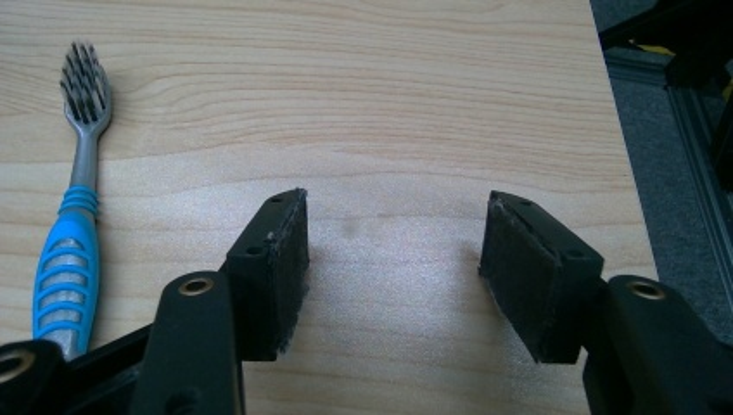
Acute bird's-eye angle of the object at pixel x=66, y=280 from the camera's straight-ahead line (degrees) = 17
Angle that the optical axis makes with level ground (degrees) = 61
